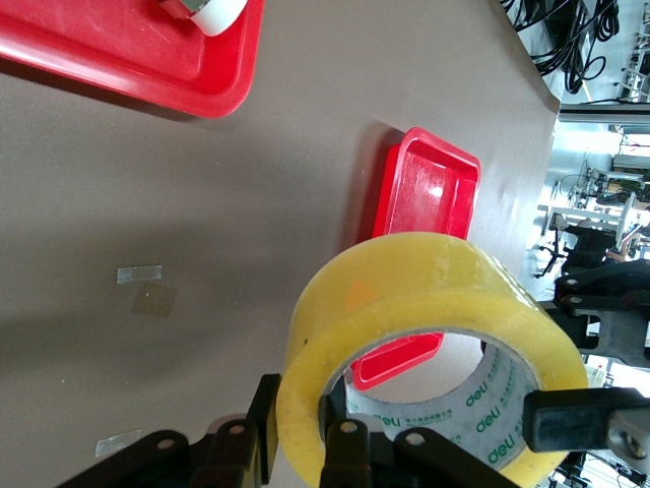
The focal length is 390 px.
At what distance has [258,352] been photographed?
0.390 metres

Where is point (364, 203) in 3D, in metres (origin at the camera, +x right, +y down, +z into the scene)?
(0.043, -0.053, 0.472)

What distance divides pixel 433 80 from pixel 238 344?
1.373ft

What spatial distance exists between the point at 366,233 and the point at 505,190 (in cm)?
51.9

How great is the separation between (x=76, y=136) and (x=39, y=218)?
0.052 meters

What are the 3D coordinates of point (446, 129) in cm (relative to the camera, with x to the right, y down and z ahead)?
(17.7, -17.8, 58.7)

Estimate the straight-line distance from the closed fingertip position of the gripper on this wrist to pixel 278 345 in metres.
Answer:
0.254

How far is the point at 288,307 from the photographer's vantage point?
1.345 feet

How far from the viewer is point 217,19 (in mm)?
233

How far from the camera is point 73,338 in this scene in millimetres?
256

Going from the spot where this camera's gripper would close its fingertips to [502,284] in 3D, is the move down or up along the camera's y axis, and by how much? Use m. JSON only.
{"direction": "up", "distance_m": 0.050}

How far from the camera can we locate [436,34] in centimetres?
50.7

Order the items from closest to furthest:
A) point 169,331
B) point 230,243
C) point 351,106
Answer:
point 169,331 → point 230,243 → point 351,106

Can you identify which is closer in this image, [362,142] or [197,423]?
[197,423]

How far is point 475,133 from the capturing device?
67.2 cm

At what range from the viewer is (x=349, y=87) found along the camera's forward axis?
0.405 m

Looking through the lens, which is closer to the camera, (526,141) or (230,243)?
(230,243)

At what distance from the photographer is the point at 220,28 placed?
241 millimetres

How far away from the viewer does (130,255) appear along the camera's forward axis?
0.894ft

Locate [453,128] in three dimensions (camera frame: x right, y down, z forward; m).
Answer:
(0.193, -0.184, 0.604)

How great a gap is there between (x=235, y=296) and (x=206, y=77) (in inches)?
7.09

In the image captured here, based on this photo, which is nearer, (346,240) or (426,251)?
(426,251)

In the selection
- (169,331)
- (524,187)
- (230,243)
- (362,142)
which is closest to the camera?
(169,331)

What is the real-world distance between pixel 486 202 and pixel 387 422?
692 millimetres

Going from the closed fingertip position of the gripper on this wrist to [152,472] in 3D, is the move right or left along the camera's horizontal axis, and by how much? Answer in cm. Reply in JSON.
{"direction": "left", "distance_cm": 3.5}

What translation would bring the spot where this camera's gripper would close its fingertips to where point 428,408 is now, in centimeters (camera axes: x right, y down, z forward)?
(6.0, 1.7, 2.9)
